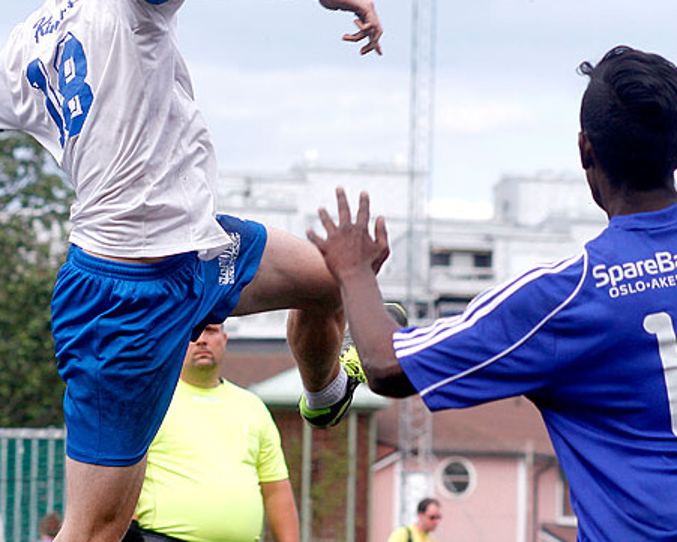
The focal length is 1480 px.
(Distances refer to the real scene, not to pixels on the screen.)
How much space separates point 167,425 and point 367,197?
318cm

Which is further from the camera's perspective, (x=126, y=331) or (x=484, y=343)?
(x=126, y=331)

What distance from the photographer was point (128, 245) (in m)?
4.12

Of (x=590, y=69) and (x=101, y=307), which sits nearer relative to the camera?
(x=590, y=69)

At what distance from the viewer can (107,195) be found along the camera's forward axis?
4108 mm

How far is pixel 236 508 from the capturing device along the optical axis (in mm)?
6107

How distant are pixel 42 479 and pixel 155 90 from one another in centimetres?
1695

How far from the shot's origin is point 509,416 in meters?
43.3

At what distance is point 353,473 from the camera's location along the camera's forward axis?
116ft

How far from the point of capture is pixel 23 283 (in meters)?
35.3

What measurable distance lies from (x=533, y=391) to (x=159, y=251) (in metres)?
1.36

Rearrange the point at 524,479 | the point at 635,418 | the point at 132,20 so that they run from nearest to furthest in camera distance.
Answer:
the point at 635,418
the point at 132,20
the point at 524,479

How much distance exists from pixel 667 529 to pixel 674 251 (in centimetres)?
58

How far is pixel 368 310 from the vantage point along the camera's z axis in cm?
325

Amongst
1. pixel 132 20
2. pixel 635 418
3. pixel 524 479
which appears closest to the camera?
pixel 635 418

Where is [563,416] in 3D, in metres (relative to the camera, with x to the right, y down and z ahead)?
(0.49, 0.32, 3.23)

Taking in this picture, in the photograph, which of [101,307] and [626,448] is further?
[101,307]

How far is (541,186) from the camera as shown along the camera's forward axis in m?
73.6

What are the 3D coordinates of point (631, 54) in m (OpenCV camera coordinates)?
(0.64, -0.47, 3.23)

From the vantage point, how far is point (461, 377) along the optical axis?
3174 mm

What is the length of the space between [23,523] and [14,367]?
13212 mm

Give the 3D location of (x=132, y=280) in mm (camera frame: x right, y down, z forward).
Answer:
(-576, 25, 4128)

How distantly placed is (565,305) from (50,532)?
10.0m
